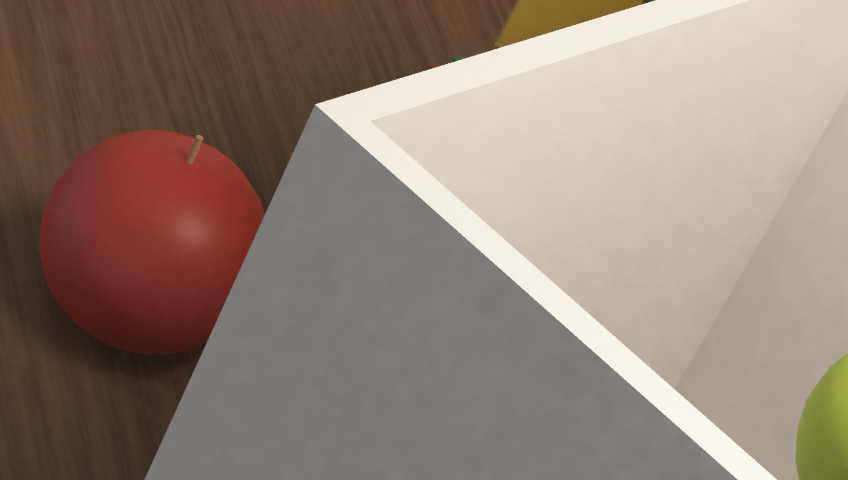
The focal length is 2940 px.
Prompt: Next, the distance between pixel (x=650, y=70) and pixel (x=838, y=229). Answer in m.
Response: They're about 0.171 meters apart.

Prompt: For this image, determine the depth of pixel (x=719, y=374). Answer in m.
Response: Somewhere near 1.019 meters.

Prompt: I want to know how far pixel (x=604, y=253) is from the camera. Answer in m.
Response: Approximately 0.894 meters.

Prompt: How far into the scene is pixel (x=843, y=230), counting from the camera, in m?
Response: Around 0.973 meters.

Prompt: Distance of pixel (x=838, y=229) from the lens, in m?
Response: Looks like 0.974 meters.

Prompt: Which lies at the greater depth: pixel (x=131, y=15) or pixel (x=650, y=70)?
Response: Pixel (x=131, y=15) lies farther out.

